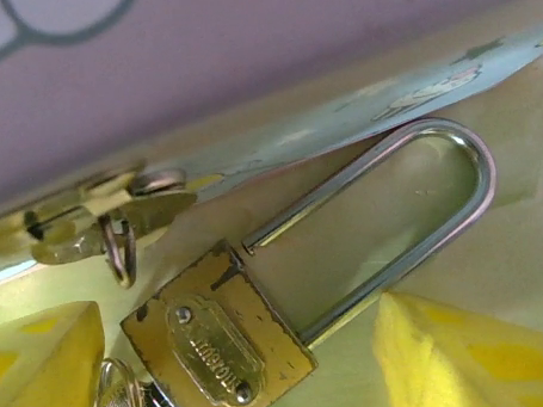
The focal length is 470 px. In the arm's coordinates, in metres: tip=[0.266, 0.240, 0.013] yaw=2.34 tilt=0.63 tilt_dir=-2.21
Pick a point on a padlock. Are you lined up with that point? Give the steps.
Padlock: at (222, 353)
Going straight down, the gripper lands at: (241, 321)
Gap right in the picture ≈ -0.004 m
Gap up in the picture ≈ -0.006 m
Picture right, in the arm's axes = (cos(yaw), sin(yaw)) = (cos(2.34), sin(2.34)) = (-0.696, 0.718)
Picture up, in the arm's axes = (-sin(yaw), cos(yaw)) = (-0.718, -0.696)
Move = gap right × picture right + gap up × picture up = -0.004 × (-0.696, 0.718) + (-0.006) × (-0.718, -0.696) = (0.007, 0.001) m
New position = tip + move = (0.266, 0.240) + (0.007, 0.001) = (0.273, 0.241) m
Length of the move = √(0.007² + 0.001²) = 0.007 m
Lined up (within 0.02 m)? 0.007 < 0.02, so yes
